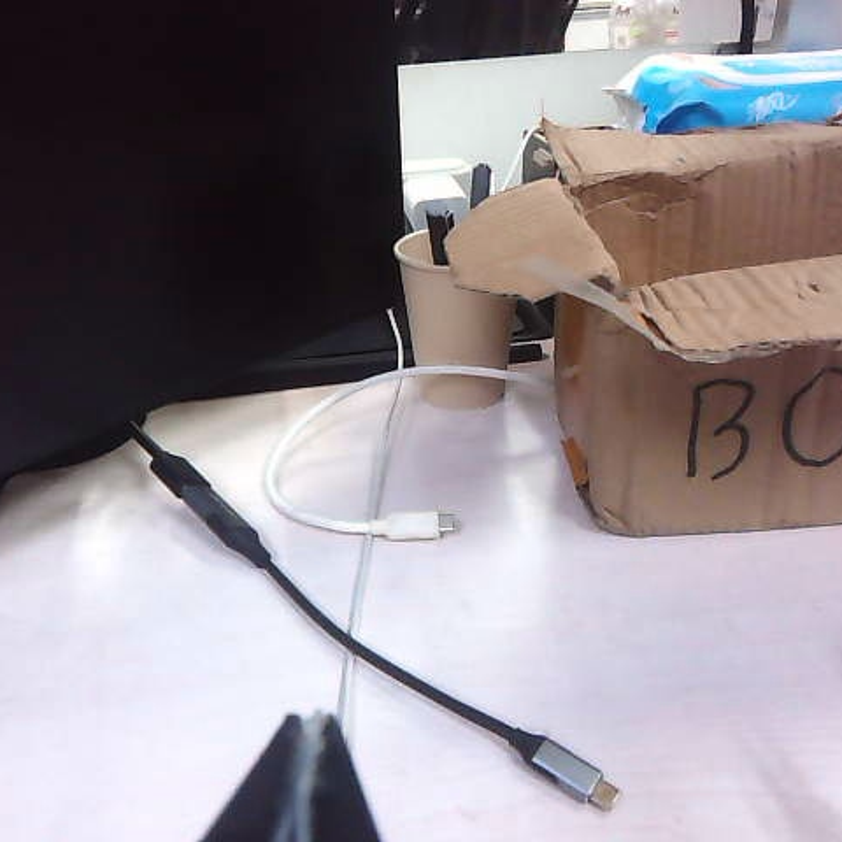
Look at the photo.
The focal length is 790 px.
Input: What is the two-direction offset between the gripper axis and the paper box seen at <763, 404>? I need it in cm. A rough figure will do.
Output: right: 16 centimeters; down: 8 centimeters
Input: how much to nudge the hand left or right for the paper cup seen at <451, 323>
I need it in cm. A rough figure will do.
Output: right: 4 centimeters
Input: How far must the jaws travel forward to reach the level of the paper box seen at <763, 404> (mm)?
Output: 234 millimeters
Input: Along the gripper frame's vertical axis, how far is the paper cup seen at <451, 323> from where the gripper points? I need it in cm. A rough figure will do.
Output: down: 9 centimeters
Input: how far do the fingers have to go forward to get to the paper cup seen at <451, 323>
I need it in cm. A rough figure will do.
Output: 36 centimeters
